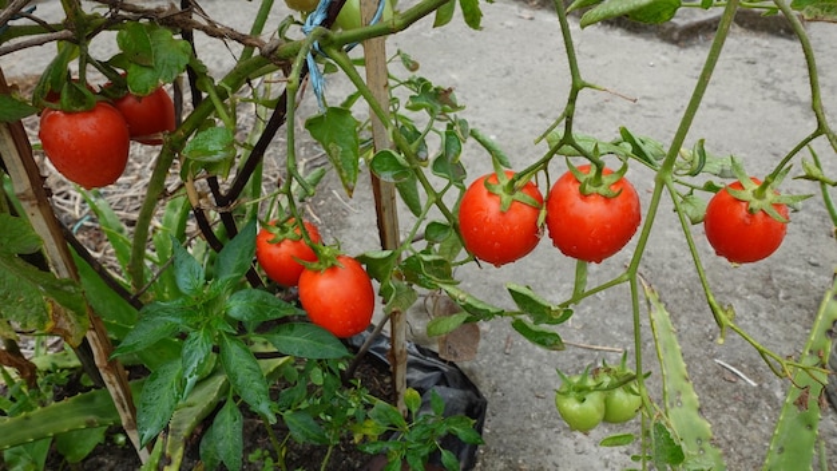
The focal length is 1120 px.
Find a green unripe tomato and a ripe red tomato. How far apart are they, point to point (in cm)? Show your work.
Green unripe tomato: pixel (580, 410), depth ≈ 71.3 cm
Ripe red tomato: pixel (591, 218), depth ≈ 53.8 cm
Offset in the image plane ≈ 12.0 cm
Depth offset = 71.3 − 53.8 = 17.5 cm
Distance = √(offset in the image plane² + depth offset²) = √(12.0² + 17.5²) = 21.2 cm
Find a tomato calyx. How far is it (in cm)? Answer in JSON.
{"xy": [762, 193], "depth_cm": 56.0}
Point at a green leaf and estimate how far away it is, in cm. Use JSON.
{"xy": [245, 375], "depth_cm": 62.7}
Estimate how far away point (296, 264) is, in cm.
66.8
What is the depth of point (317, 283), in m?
0.644
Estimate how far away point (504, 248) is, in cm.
56.3
